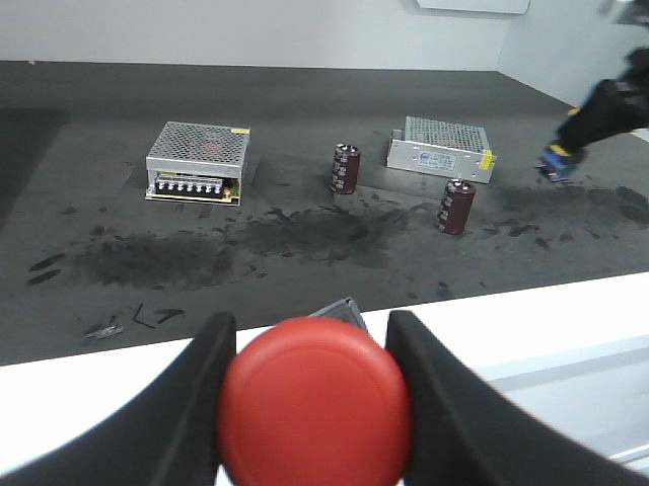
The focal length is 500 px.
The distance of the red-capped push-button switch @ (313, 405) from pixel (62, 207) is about 19in.
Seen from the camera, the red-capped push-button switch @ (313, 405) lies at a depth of 4in.
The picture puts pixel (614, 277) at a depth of 17in.
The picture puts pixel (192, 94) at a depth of 32in.
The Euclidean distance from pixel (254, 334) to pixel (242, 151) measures 11in.
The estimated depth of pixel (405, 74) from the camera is 42in.
